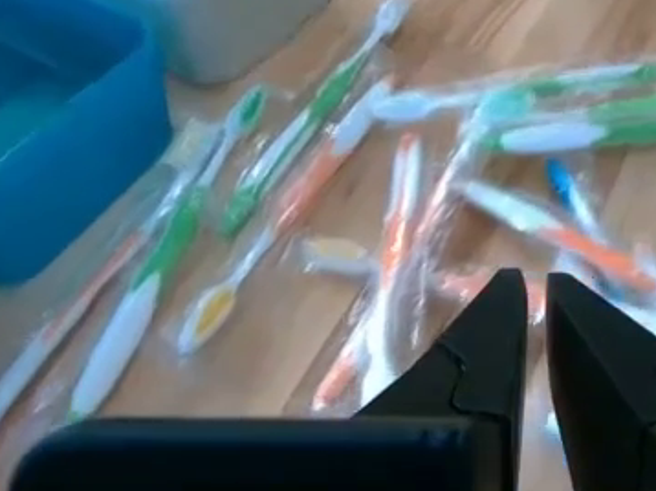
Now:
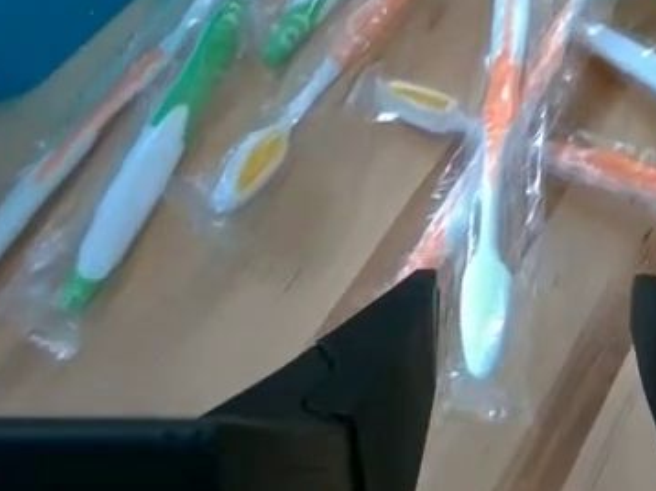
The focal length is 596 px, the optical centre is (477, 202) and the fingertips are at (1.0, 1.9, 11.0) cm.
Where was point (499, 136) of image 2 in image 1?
[392, 274]
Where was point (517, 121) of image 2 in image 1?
[406, 261]
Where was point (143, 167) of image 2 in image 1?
[125, 323]
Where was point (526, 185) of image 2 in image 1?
[412, 309]
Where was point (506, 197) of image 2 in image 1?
[398, 319]
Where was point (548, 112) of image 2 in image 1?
[431, 251]
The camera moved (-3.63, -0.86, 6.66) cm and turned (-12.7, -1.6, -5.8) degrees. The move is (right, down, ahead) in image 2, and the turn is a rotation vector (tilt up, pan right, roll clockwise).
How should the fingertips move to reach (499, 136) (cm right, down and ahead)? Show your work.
In image 1: (392, 274)
Lens distortion: small
With the camera's turn undone = (392, 274) rotated by (12.7, 1.6, 5.8) degrees = (409, 133)
Parallax in x = 409 - 499 = -90 px
Pixels from centre = 409 - 477 = -68 px
Depth = (focal length * move right - pixels from centre * move ahead) / parallax = (596 * (-3.63) - (-68) * 6.66) / (-90) = (-2163.48 - (-452.88)) / (-90) = -1710.6 / (-90) = 19.0 cm
Right of the camera = (x - centre x) * depth / focal length = (499 - 477) * 19.0 / 596 = 0.7 cm
Down from the camera = (y - centre y) * depth / focal length = (136 - 202) * 19.0 / 596 = -2.1 cm
From the fingertips = (right, down, depth) - fingertips = (0.7, -2.1, 19.0) - (1.0, 1.9, 11.0) = (-0.3, -4.0, 8.0) cm
Between the fingers? no
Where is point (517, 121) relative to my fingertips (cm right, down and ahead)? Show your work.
In image 1: (406, 261)
Lens distortion: small
With the camera's turn undone = (406, 261) rotated by (12.7, 1.6, 5.8) degrees = (424, 122)
Parallax in x = 424 - 517 = -93 px
Pixels from centre = 424 - 477 = -53 px
Depth = (focal length * move right - pixels from centre * move ahead) / parallax = (596 * (-3.63) - (-53) * 6.66) / (-93) = (-2163.48 - (-352.98)) / (-93) = -1810.5 / (-93) = 19.5 cm
Right of the camera = (x - centre x) * depth / focal length = (517 - 477) * 19.5 / 596 = 1.3 cm
Down from the camera = (y - centre y) * depth / focal length = (121 - 202) * 19.5 / 596 = -2.7 cm
From the fingertips = (right, down, depth) - fingertips = (1.3, -2.7, 19.5) - (1.0, 1.9, 11.0) = (0.3, -4.6, 8.5) cm
Between the fingers? no
